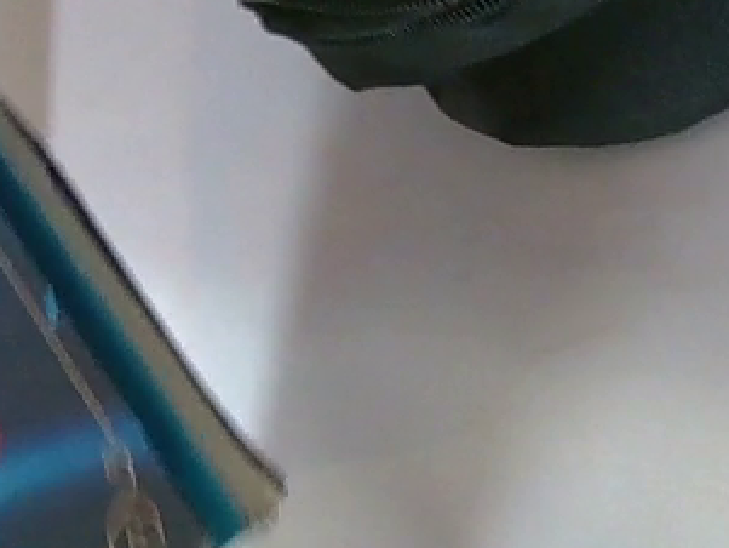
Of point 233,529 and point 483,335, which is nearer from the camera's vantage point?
point 233,529

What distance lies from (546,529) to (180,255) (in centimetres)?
26.4

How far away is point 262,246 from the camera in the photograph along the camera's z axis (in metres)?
0.408

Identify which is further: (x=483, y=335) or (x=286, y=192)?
(x=286, y=192)

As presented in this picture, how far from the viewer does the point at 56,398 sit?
0.154 metres

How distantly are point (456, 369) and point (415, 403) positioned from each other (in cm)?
2.4

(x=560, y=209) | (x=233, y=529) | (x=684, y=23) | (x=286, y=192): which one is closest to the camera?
(x=233, y=529)

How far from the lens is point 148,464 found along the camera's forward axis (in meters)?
0.149

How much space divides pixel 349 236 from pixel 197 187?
13.4 centimetres

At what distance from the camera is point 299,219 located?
384mm

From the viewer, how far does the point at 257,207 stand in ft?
1.348

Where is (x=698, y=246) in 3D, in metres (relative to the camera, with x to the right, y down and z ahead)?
(0.081, -0.007, 0.227)

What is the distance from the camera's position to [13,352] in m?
0.157

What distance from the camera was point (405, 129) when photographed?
12.80 inches

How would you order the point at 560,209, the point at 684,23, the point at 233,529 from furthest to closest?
the point at 560,209
the point at 684,23
the point at 233,529

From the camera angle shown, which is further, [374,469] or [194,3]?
[194,3]

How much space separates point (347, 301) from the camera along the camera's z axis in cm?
35.3

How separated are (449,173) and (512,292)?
0.156 feet

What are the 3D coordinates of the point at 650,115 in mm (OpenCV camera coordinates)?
(68, -38, 221)

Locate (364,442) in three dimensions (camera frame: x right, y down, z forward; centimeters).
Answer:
(0.0, 6.1, 34.3)

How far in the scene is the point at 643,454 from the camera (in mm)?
240

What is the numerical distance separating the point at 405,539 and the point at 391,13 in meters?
0.193

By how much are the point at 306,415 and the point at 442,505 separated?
0.282 ft
